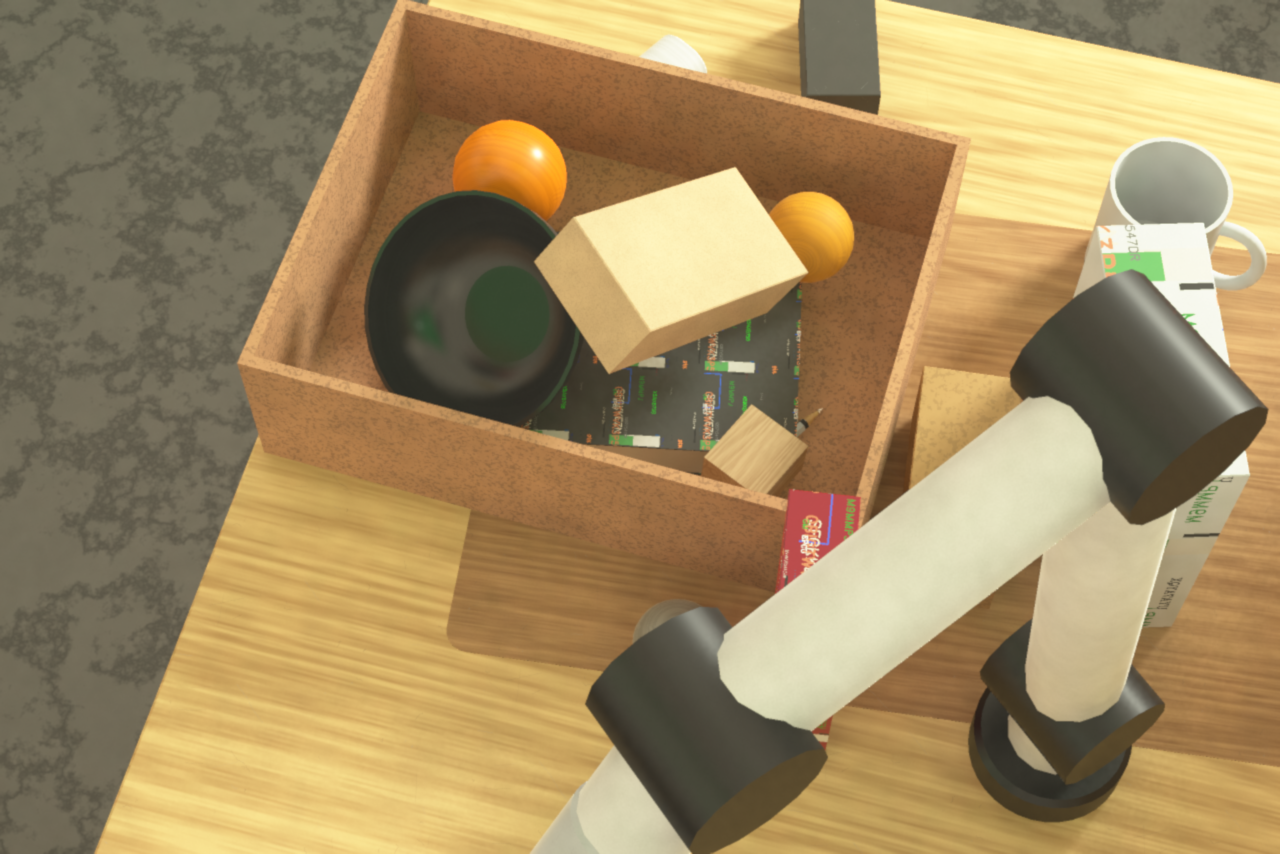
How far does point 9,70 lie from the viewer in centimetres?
270.1

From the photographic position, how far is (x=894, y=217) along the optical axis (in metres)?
1.612

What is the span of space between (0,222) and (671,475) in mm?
1432

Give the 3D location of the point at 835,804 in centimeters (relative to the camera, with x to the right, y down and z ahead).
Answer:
(12.1, 23.4, 143.0)

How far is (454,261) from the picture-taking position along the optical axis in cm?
152.5

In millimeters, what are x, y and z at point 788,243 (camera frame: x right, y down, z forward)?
(98, -121, 1521)

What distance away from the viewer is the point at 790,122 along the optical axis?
5.093 ft

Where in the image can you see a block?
[756,455]

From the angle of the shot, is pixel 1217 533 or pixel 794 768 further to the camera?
pixel 1217 533

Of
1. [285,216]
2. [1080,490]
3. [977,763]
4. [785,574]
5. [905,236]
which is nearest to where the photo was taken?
[1080,490]

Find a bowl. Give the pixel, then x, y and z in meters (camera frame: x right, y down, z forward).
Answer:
(470, 309), at (-0.112, -0.078, 1.528)

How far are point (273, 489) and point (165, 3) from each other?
54.00 inches

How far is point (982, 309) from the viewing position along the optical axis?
1599mm

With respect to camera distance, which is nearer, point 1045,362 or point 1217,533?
point 1045,362

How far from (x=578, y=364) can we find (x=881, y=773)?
334 mm

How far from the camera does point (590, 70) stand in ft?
5.146

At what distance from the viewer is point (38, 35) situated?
2.725 m

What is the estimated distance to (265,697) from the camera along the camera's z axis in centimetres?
146.2

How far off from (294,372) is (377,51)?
9.90 inches
